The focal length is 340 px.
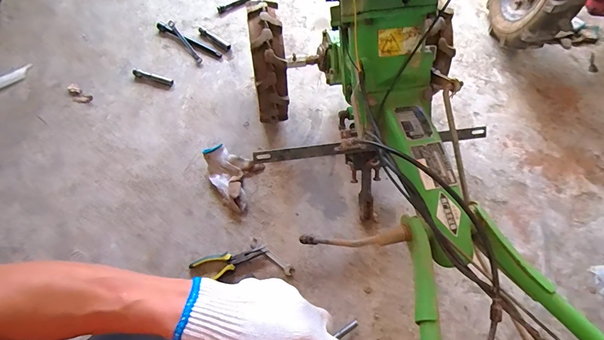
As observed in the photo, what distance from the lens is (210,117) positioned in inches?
41.91

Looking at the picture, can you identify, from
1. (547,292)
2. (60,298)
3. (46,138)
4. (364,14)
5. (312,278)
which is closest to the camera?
(60,298)

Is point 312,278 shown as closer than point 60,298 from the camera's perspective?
No

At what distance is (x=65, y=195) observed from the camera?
2.856 ft

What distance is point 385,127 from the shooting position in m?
0.597

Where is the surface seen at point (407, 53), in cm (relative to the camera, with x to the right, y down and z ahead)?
(18.0, -19.8, 57.6)

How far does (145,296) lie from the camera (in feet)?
0.998

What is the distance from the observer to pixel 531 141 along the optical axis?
102.2 cm

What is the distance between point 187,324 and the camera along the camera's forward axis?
289 mm

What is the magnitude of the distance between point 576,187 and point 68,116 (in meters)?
1.490

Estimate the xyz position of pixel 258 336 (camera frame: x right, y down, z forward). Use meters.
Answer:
(-0.038, 0.145, 0.294)

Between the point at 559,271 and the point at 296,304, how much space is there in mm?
872

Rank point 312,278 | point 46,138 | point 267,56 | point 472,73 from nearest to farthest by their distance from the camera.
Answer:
1. point 267,56
2. point 312,278
3. point 46,138
4. point 472,73

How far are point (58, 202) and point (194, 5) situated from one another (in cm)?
81.4

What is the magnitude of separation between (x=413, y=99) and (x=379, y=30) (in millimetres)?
140

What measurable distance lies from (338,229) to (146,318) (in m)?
0.656

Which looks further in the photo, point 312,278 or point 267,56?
point 312,278

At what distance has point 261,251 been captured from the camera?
2.791 feet

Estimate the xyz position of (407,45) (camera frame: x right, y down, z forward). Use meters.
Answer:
(0.178, -0.210, 0.573)

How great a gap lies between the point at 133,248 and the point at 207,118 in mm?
434

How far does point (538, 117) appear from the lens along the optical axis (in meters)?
1.065

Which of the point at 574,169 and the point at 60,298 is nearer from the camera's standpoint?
the point at 60,298

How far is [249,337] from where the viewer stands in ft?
0.964
